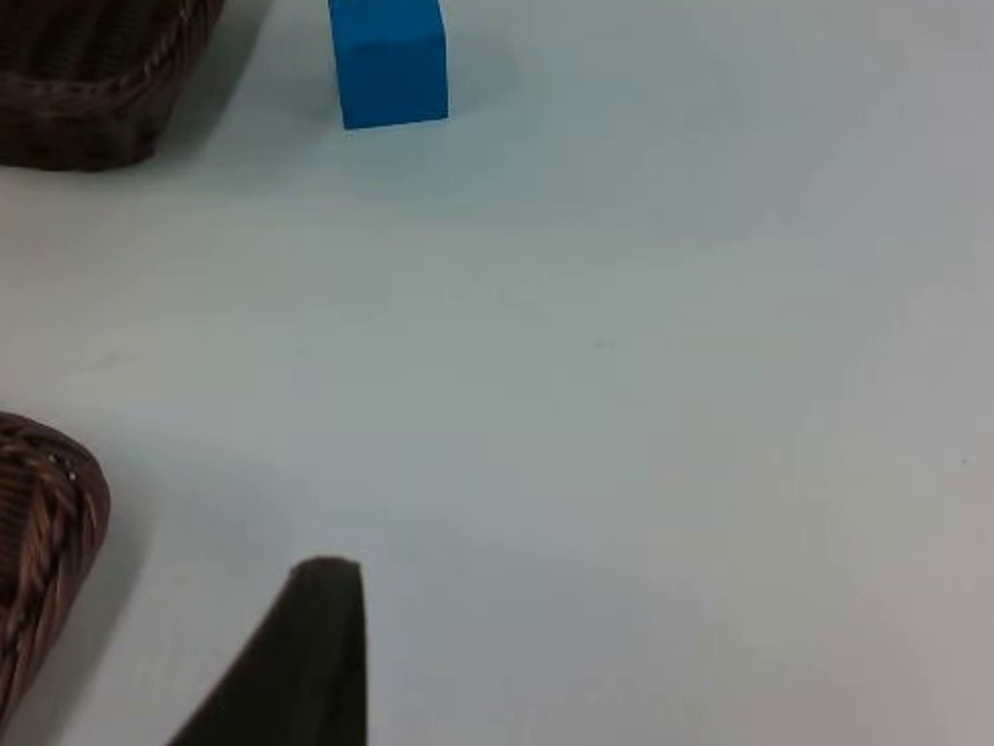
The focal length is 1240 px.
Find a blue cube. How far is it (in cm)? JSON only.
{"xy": [388, 25], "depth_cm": 55.2}
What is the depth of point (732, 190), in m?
0.55
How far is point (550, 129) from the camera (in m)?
0.57
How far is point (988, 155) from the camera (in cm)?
55.2
